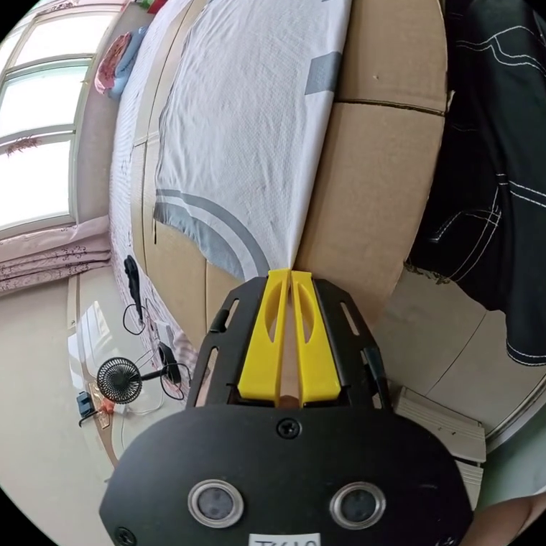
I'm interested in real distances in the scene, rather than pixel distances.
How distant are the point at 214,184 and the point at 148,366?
1.376 m

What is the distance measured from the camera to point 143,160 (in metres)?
0.619

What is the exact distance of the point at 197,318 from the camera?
0.468 metres

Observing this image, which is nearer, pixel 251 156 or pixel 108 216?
pixel 251 156

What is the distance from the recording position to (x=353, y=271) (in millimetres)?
171

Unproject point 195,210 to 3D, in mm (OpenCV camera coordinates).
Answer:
(-141, -111, 340)

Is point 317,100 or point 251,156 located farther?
point 251,156

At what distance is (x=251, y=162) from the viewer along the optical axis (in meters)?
0.227

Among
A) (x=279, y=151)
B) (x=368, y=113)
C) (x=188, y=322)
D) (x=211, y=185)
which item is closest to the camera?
(x=368, y=113)

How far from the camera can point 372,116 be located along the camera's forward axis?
126 mm

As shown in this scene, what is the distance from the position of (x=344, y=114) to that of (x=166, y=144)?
0.455 meters

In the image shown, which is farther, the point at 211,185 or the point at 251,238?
the point at 211,185

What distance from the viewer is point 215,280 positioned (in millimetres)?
354

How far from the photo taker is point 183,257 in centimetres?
44.8

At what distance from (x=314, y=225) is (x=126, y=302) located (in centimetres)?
203.8

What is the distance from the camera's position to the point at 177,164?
37.1 centimetres

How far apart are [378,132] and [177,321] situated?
2.253ft

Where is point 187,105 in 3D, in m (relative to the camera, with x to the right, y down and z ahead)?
(-0.184, -0.348, 0.313)

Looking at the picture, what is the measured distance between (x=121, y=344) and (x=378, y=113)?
1.975m

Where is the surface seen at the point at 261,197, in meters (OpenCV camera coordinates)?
(-0.014, -0.088, 0.227)

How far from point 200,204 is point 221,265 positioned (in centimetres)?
11.4

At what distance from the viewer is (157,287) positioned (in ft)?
2.353

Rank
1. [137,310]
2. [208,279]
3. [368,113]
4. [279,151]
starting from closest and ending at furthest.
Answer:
[368,113] < [279,151] < [208,279] < [137,310]
